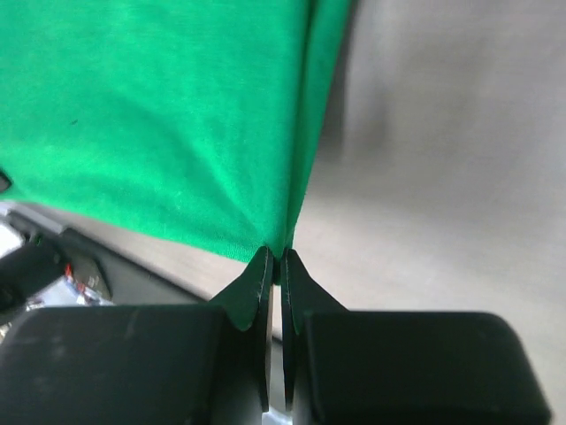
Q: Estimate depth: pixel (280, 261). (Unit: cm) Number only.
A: 12.3
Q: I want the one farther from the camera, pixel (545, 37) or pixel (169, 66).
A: pixel (169, 66)
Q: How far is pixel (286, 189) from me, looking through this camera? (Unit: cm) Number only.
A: 13.9
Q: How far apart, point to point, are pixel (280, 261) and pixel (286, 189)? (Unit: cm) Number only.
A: 3.1
